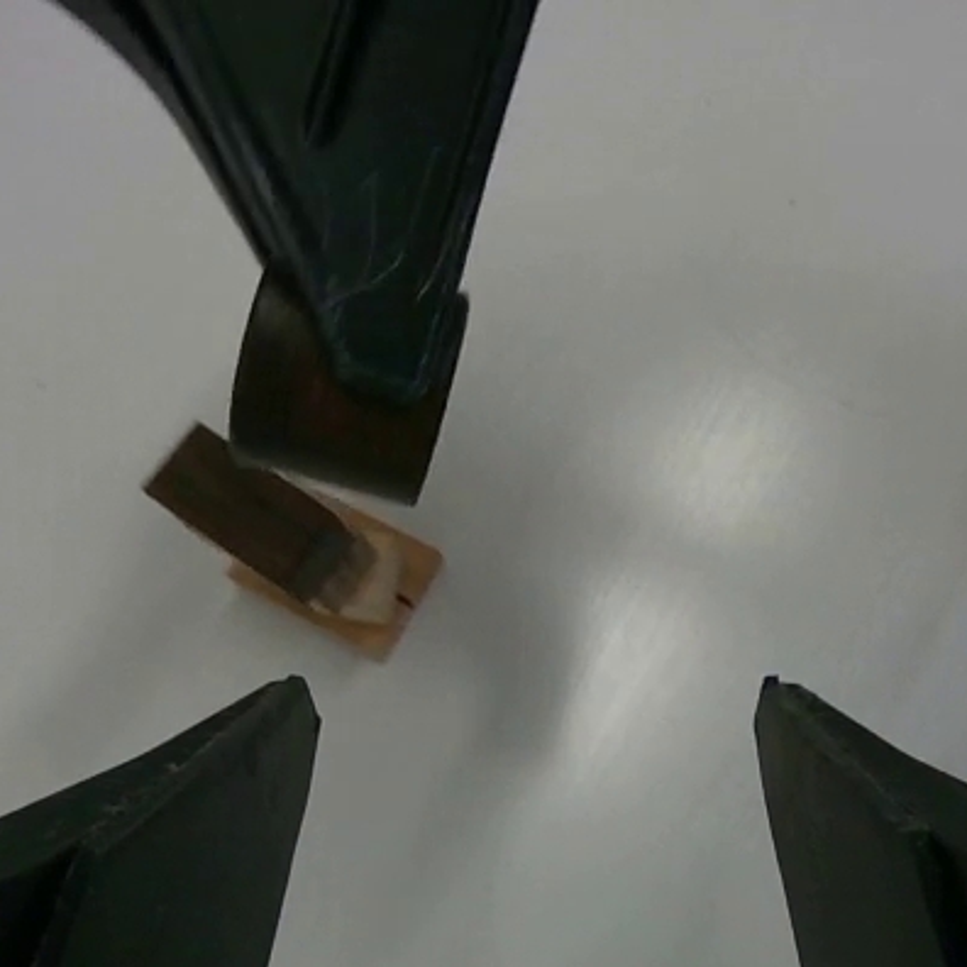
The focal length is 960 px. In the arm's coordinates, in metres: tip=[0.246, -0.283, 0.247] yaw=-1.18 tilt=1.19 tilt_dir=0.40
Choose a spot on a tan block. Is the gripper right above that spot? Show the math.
Tan block: pixel (357, 604)
Going straight down, the gripper lands at: (578, 822)
Gap right in the picture ≈ -0.081 m
Gap up in the picture ≈ 0.078 m
Picture right, in the arm's axes = (cos(yaw), sin(yaw)) = (cos(-1.18), sin(-1.18)) = (0.381, -0.925)
Picture up, in the arm's axes = (-sin(yaw), cos(yaw)) = (0.925, 0.381)
Move = gap right * picture right + gap up * picture up = -0.081 * (0.381, -0.925) + 0.078 * (0.925, 0.381) = (0.041, 0.105) m
Target = tip + move = (0.246, -0.283) + (0.041, 0.105) = (0.287, -0.178) m
Distance to move = sqrt(0.041^2 + 0.105^2) = 0.113 m
Lined up (within 0.02 m)? 0.113 >= 0.02, so no
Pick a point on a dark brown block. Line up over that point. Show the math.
Dark brown block: pixel (250, 501)
Going straight down, the gripper lands at: (578, 822)
Gap right in the picture ≈ -0.102 m
Gap up in the picture ≈ 0.094 m
Picture right, in the arm's axes = (cos(yaw), sin(yaw)) = (cos(-1.18), sin(-1.18)) = (0.381, -0.925)
Picture up, in the arm's axes = (-sin(yaw), cos(yaw)) = (0.925, 0.381)
Move = gap right * picture right + gap up * picture up = -0.102 * (0.381, -0.925) + 0.094 * (0.925, 0.381) = (0.048, 0.130) m
Target = tip + move = (0.246, -0.283) + (0.048, 0.130) = (0.294, -0.153) m
Distance to move = sqrt(0.048^2 + 0.130^2) = 0.139 m
Lined up to begin with (within 0.02 m)? 0.139 >= 0.02, so no
